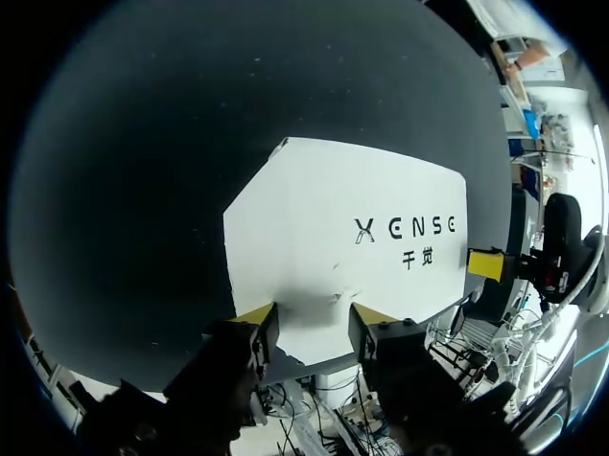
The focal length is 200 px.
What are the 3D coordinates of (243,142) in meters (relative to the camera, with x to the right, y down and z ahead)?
(-0.045, -0.062, 0.133)

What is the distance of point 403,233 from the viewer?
0.15 m

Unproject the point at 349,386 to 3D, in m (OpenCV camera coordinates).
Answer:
(0.238, 0.873, 0.840)

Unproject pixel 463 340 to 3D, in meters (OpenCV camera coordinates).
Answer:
(1.471, 1.042, 1.215)

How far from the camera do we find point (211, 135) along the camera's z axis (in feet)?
0.41

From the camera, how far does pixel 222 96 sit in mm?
121

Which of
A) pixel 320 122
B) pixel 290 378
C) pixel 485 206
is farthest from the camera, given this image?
pixel 485 206

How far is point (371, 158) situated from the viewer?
0.454 feet

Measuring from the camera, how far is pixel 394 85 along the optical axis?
16.8 cm

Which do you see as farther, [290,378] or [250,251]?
[290,378]

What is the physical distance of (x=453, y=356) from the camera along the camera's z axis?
138.0cm

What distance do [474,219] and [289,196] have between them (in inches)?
12.92

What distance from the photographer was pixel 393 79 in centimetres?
16.7

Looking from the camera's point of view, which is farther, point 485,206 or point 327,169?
point 485,206

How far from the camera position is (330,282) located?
0.14 m

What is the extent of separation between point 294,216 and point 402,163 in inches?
3.98

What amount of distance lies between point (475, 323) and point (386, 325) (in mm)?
1998

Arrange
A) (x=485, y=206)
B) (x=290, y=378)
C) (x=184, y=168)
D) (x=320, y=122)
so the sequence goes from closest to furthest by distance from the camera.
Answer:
1. (x=184, y=168)
2. (x=320, y=122)
3. (x=290, y=378)
4. (x=485, y=206)

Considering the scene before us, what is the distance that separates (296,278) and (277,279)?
13mm

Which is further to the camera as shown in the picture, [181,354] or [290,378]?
[290,378]

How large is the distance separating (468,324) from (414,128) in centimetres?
195.6

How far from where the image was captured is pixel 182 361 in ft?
0.44

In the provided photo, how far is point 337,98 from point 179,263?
0.19 m
